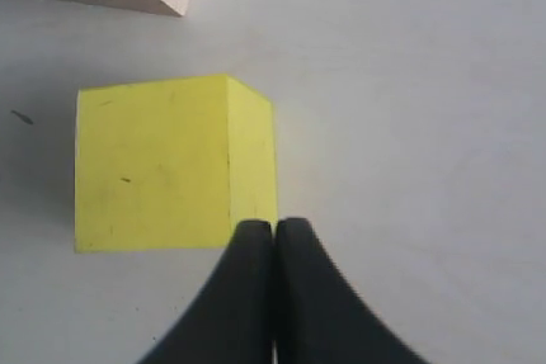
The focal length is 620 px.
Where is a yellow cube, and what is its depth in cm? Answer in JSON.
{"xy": [175, 157], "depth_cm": 21.9}
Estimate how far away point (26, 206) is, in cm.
30.4
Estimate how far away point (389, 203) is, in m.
0.255
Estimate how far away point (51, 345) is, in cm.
28.6
